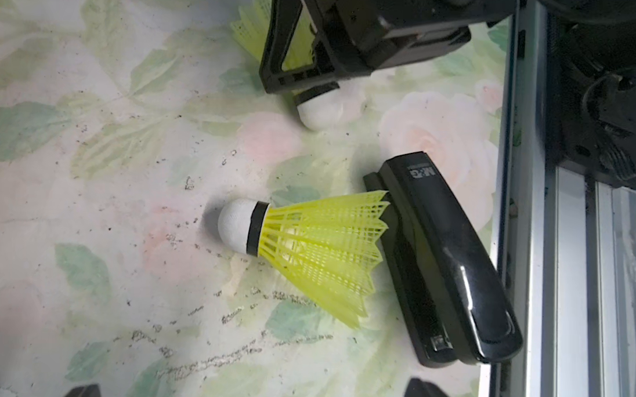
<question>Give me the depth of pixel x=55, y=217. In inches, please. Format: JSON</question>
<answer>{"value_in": 7.0}</answer>
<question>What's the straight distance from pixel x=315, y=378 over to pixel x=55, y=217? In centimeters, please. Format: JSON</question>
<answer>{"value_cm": 15.1}</answer>
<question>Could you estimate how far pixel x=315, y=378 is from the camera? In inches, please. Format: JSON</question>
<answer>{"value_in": 8.1}</answer>
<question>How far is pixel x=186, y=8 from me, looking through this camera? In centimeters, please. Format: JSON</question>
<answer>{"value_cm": 22.8}</answer>
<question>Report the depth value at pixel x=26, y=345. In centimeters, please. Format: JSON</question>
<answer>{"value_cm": 16.3}</answer>
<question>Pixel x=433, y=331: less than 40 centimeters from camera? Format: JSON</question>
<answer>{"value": true}</answer>
